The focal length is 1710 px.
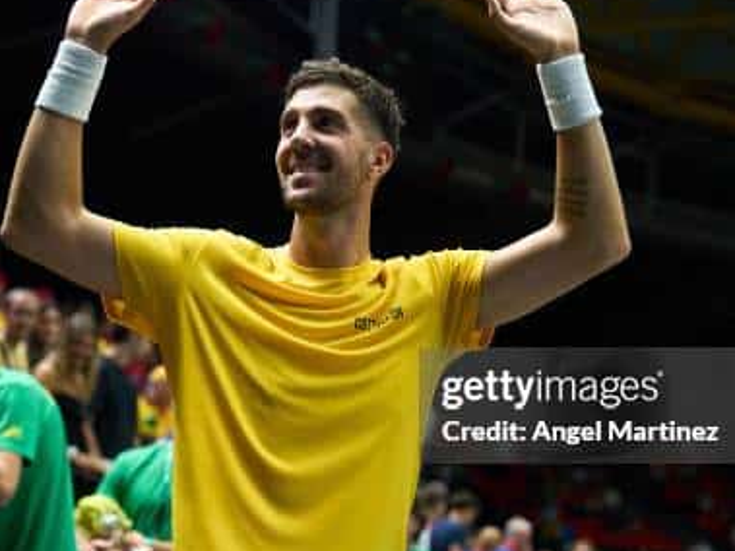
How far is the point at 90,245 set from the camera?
2.71m

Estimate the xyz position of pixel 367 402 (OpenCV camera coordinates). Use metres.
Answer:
(0.00, 0.20, 2.72)

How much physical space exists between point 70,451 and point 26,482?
5.98 ft

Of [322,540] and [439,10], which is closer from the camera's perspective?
[322,540]

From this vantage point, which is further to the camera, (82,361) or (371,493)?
(82,361)

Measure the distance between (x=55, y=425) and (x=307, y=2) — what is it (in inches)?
505

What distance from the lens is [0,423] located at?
520cm

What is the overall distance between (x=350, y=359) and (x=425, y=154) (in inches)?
651

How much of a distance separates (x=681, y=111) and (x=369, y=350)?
20.3 meters

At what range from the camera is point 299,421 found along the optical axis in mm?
2682

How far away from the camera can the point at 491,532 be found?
13.3 m

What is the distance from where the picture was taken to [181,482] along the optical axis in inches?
106

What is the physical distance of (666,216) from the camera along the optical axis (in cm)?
2270

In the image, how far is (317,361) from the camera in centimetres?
272

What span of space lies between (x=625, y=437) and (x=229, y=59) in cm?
1199

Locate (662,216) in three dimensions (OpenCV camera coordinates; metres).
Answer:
(3.89, -0.78, 22.65)

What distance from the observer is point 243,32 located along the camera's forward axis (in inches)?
609

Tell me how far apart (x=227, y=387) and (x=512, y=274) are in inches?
20.3

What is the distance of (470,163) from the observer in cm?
1995

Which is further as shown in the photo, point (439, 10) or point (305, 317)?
point (439, 10)

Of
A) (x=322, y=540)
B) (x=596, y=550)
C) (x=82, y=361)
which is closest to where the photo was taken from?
(x=322, y=540)

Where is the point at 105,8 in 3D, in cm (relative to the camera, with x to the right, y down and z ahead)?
(-42, -43, 274)

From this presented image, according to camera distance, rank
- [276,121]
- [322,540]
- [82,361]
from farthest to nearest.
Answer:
[276,121] > [82,361] > [322,540]
